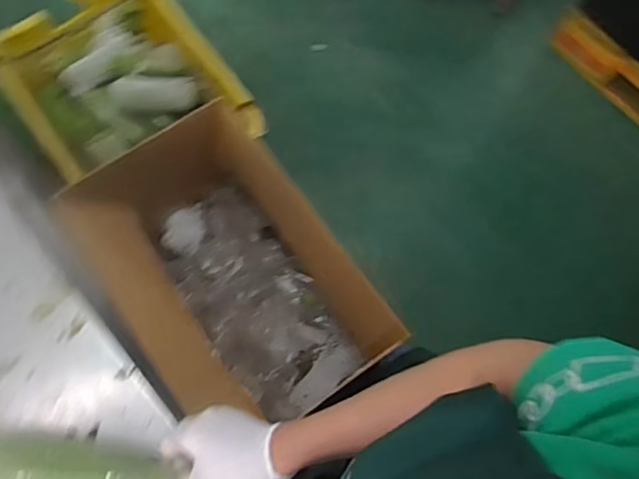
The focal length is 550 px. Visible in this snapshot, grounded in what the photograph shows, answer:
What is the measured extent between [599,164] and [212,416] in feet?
4.35

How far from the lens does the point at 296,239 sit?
102.0cm

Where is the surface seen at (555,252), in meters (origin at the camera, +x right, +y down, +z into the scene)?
(0.607, 0.033, 1.422)

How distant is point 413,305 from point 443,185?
343 millimetres

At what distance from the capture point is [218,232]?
1.18m

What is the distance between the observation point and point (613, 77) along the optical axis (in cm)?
142.7

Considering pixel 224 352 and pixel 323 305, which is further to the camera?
pixel 224 352

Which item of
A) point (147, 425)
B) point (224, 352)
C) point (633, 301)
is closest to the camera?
point (147, 425)

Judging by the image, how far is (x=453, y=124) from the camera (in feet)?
5.04

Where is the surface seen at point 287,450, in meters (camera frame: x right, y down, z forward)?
(-0.026, 0.175, 0.458)

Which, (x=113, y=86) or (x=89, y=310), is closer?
(x=89, y=310)

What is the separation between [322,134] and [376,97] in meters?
0.19

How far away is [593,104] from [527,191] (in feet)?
0.98

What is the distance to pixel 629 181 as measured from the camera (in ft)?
4.74

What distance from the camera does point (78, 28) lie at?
51.91 inches

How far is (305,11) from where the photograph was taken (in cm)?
151.4

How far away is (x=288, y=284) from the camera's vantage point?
3.699 ft

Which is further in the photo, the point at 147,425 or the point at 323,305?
the point at 323,305

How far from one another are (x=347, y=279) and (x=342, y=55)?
844 millimetres

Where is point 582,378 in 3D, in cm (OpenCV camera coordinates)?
(14.1, 7.5, 29.7)

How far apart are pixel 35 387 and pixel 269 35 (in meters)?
1.16

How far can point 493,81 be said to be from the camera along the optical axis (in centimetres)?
150.4

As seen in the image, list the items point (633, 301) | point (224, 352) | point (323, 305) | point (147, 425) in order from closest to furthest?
point (147, 425)
point (323, 305)
point (224, 352)
point (633, 301)
